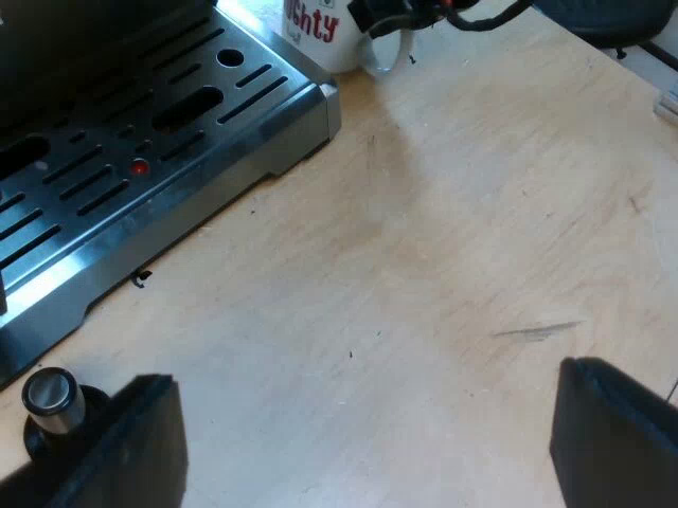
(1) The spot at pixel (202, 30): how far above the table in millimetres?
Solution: 59 millimeters
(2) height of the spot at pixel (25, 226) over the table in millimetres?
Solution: 56 millimeters
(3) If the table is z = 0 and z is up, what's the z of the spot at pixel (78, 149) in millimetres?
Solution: 57 millimeters
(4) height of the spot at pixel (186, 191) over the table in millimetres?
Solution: 51 millimeters
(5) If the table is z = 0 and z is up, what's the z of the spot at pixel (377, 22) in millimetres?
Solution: 93 millimeters
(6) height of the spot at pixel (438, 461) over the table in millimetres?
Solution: 0 millimeters
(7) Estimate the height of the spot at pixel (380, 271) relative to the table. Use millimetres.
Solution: 0 millimeters
